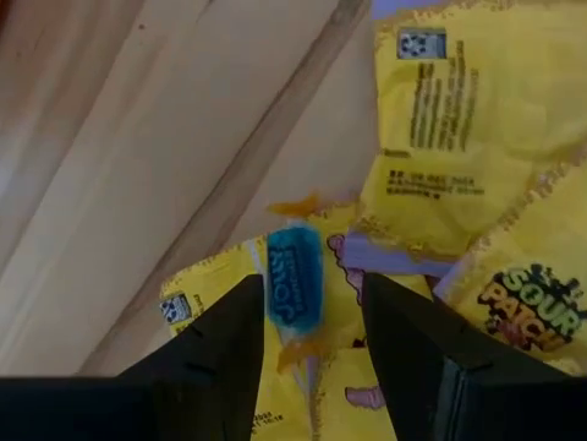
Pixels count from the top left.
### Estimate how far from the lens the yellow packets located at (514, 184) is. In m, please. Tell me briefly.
Along the camera's viewing axis, the yellow packets located at (514, 184) is 0.106m out.

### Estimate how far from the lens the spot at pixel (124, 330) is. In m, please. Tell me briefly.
Along the camera's viewing axis, the spot at pixel (124, 330) is 0.144m out.

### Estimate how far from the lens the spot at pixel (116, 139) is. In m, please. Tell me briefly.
Along the camera's viewing axis, the spot at pixel (116, 139) is 0.139m out.

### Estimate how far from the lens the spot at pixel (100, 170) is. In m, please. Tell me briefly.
Along the camera's viewing axis, the spot at pixel (100, 170) is 0.141m out.

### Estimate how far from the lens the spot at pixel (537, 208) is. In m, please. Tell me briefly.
Along the camera's viewing axis, the spot at pixel (537, 208) is 0.105m out.

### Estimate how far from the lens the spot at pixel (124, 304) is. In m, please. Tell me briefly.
Along the camera's viewing axis, the spot at pixel (124, 304) is 0.143m out.

